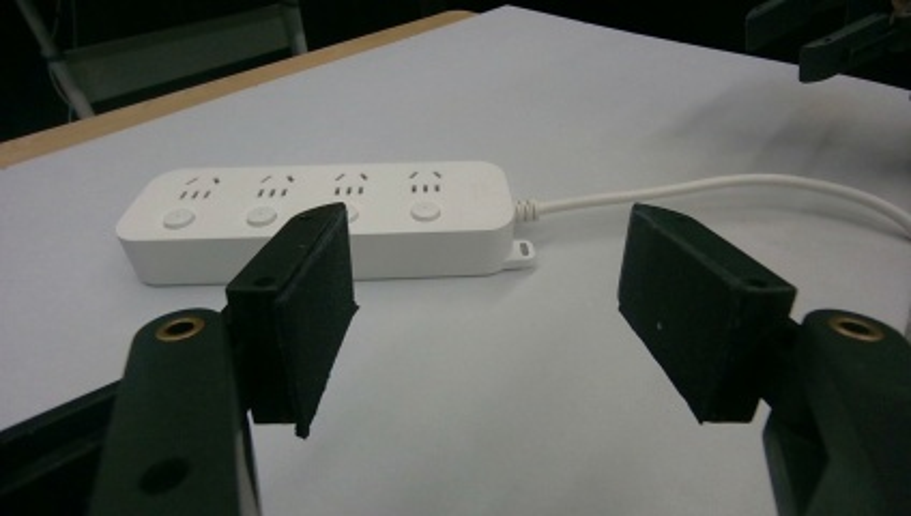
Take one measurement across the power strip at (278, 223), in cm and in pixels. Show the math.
Physical size ≈ 19.9 cm
Edges: (116, 228), (512, 217)
Apparent size = √((512 − 116)² + (228 − 217)²) = 396 px
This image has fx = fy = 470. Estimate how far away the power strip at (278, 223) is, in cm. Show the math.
Depth = focal length × physical size ÷ apparent size = 470 × 19.9 ÷ 396 = 23.6 cm
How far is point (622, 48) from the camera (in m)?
0.538
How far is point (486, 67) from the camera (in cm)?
48.9
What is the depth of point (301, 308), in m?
0.080
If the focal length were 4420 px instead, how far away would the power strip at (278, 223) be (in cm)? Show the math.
Depth = focal length × physical size ÷ apparent size = 4420 × 19.9 ÷ 396 = 222.1 cm
